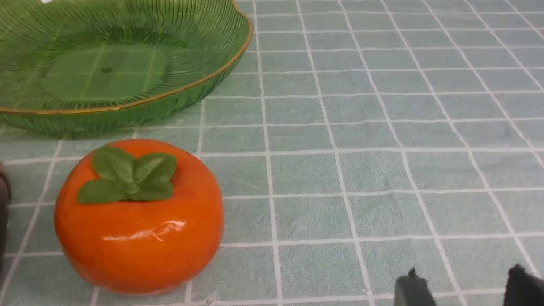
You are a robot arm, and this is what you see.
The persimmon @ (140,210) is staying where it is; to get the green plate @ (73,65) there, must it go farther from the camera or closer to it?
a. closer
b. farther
a.
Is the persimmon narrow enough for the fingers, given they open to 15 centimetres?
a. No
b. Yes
b.
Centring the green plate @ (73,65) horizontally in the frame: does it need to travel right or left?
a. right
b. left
a.
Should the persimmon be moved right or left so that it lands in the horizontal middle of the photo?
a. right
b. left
a.
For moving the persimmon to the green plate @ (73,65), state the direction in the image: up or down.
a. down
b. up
b.
